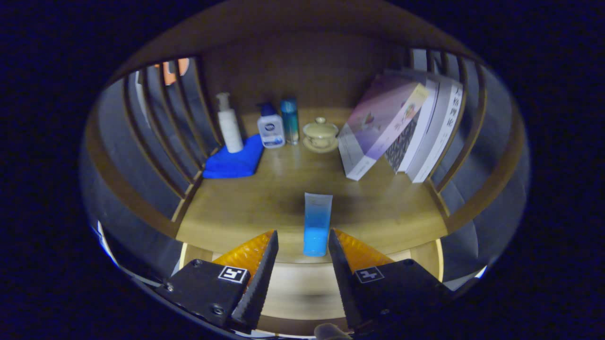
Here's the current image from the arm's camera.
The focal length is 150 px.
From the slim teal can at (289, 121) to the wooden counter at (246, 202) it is 238 mm.
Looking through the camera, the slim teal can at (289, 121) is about 352 mm away.
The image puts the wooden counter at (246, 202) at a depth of 264 mm.
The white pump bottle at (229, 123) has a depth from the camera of 321 mm.
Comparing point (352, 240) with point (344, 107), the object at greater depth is point (344, 107).
